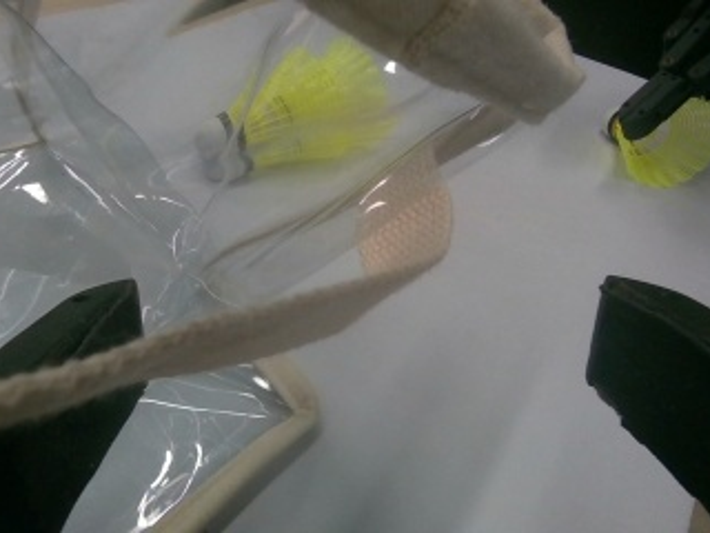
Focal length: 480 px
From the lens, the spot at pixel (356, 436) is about 7.0 inches away.
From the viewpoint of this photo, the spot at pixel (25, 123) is 10.8 inches away.
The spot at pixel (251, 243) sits 9.4 inches from the camera.
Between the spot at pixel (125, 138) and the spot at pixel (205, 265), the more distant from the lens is the spot at pixel (125, 138).
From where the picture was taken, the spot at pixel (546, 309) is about 9.8 inches away.
